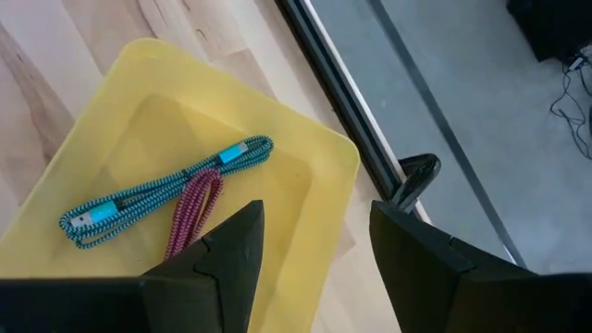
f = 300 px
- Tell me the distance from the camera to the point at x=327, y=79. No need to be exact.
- 0.3m.
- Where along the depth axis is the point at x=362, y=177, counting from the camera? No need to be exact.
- 0.3m.
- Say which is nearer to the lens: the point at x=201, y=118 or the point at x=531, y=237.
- The point at x=201, y=118.
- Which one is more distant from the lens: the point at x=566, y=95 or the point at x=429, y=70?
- The point at x=566, y=95.
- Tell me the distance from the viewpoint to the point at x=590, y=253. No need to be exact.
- 1.9m.
